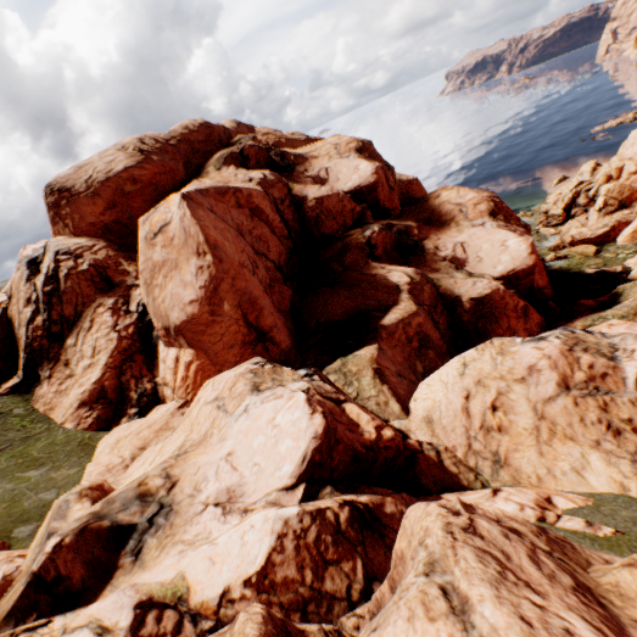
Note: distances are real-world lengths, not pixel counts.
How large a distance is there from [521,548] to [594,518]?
9644 mm

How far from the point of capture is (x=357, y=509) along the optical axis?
9.97m

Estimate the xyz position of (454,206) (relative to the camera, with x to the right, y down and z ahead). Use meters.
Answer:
(13.17, -10.87, 39.66)

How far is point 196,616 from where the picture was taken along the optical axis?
8.28m

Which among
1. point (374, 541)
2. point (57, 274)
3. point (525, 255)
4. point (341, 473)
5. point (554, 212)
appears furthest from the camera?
point (554, 212)

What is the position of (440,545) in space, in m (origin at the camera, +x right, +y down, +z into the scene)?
(1.08, 2.03, 3.48)

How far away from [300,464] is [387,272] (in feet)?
70.0

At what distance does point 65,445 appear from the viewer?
24202 mm

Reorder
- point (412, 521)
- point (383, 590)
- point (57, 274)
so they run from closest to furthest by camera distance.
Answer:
1. point (412, 521)
2. point (383, 590)
3. point (57, 274)

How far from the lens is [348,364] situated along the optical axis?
20.3 m

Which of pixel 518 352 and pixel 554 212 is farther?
pixel 554 212

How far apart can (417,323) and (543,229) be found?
44930mm

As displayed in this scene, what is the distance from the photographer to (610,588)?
3.71 meters

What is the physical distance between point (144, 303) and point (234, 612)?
24.7 meters

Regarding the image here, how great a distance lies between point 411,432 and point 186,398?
583 inches

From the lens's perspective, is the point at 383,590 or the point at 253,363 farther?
the point at 253,363

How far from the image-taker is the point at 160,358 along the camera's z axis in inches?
1080

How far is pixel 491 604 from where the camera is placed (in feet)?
9.10

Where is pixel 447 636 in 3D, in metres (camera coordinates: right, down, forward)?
(0.91, 2.26, 2.73)

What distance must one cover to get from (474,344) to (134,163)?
31.6 meters

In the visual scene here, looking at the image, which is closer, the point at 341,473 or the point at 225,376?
the point at 341,473

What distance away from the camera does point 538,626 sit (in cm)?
265

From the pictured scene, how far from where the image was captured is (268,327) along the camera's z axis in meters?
22.7
